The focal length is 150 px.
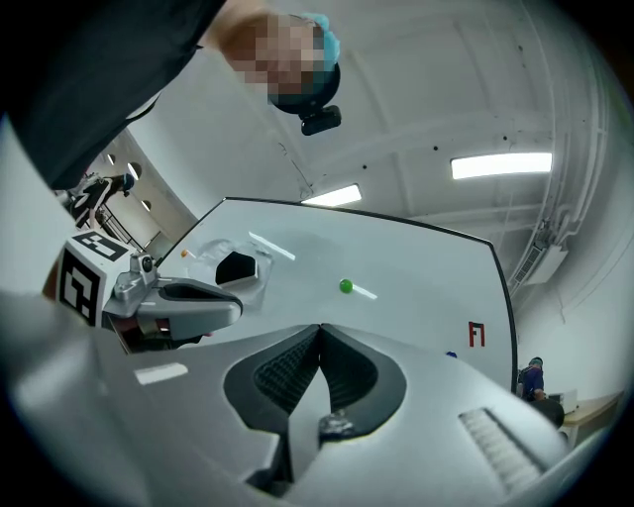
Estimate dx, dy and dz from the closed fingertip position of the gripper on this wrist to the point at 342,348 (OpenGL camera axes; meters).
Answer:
(0.020, 0.002, 0.036)

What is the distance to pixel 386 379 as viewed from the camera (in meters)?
0.043

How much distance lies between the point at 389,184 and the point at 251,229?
238.9 centimetres

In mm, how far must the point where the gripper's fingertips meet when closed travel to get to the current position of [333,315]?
206

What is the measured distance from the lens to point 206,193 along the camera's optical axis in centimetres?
226.7

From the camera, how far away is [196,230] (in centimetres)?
56.2

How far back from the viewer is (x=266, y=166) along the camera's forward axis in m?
1.963

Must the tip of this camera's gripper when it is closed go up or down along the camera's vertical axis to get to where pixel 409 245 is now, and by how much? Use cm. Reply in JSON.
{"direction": "up", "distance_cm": 7.1}

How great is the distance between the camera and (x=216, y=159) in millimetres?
1847

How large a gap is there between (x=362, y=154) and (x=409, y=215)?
132.3 centimetres

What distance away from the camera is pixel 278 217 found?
532 mm

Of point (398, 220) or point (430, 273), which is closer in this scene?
point (430, 273)

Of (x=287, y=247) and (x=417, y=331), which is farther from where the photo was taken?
(x=287, y=247)

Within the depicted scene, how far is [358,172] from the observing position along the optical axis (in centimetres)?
223.5

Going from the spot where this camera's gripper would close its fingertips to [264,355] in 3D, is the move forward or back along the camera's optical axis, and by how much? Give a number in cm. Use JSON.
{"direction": "back", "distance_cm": 5.1}

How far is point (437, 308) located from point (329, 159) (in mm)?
2543

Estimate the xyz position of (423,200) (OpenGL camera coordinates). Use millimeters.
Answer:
(1710, 829, -2078)

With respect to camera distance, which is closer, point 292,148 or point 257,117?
point 257,117

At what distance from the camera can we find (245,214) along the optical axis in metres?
0.577

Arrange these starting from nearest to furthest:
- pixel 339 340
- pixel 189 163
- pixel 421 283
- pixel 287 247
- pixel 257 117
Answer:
pixel 339 340
pixel 421 283
pixel 287 247
pixel 257 117
pixel 189 163

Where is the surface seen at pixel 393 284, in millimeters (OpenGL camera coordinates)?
(174, -77, -319)

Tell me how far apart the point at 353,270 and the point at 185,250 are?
2.066 ft

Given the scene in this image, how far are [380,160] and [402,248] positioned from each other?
7.191 feet

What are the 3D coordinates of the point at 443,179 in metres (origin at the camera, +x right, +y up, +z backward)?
(1.839, 1.057, -1.700)

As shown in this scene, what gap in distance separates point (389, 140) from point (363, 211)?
2017 millimetres

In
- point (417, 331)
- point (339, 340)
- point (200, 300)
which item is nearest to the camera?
point (339, 340)

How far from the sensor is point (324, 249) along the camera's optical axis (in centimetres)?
40.9
